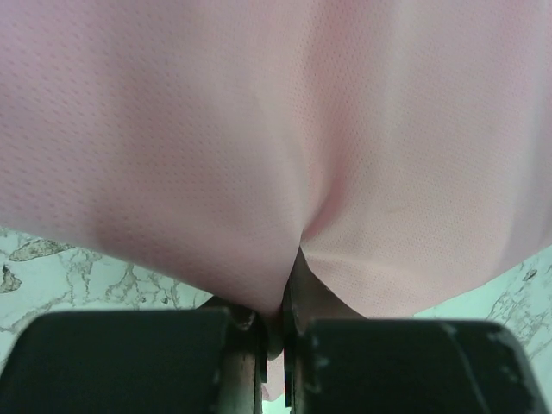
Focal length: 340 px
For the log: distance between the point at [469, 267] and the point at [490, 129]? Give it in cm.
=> approx. 7 centimetres
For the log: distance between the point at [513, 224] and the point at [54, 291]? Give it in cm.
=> approx. 22 centimetres
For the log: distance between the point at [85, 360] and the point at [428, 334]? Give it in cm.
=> approx. 3 centimetres
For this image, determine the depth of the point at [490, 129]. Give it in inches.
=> approx. 6 inches
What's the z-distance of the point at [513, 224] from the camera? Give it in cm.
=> approx. 17 centimetres
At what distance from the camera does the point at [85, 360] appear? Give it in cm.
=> approx. 3 centimetres
